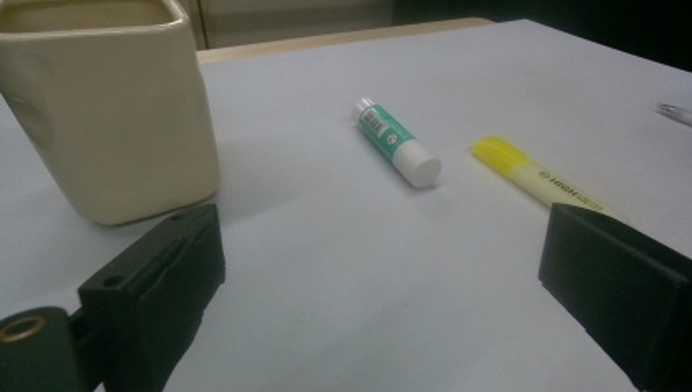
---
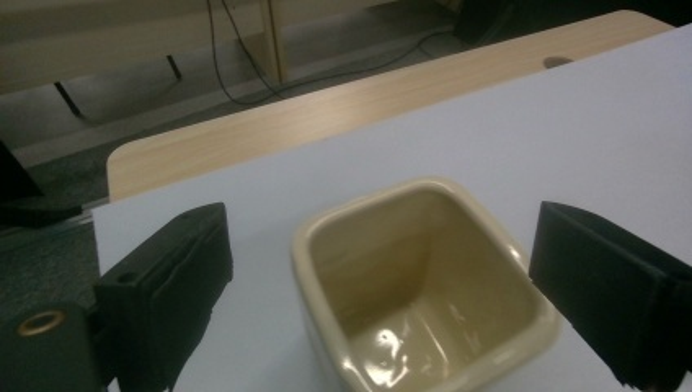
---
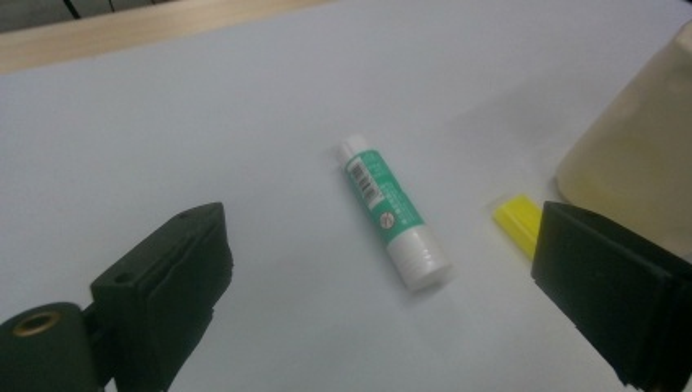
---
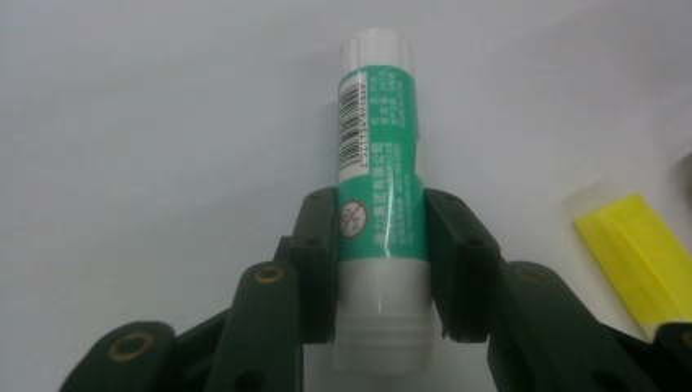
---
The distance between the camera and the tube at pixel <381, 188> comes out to 9 centimetres.
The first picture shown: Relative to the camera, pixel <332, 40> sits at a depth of 54 centimetres.
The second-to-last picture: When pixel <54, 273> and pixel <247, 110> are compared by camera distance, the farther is pixel <247, 110>.
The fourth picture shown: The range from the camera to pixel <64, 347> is 10 centimetres.
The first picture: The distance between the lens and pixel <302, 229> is 22 centimetres.
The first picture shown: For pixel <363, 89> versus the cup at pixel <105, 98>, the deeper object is pixel <363, 89>.
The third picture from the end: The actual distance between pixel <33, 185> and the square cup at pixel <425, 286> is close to 143 centimetres.
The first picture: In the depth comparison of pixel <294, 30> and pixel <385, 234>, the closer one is pixel <385, 234>.
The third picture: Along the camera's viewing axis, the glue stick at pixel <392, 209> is 19 centimetres out.
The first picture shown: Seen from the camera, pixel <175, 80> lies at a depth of 17 centimetres.
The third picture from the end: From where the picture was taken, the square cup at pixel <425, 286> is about 22 centimetres away.
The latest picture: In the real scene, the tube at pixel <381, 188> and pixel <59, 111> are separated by 12 centimetres, point to point.
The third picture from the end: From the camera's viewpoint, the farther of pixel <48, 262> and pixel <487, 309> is pixel <48, 262>.
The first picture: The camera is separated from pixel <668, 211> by 25 centimetres.
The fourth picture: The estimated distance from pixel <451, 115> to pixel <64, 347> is 15 centimetres.
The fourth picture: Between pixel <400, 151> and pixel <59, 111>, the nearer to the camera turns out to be pixel <400, 151>.
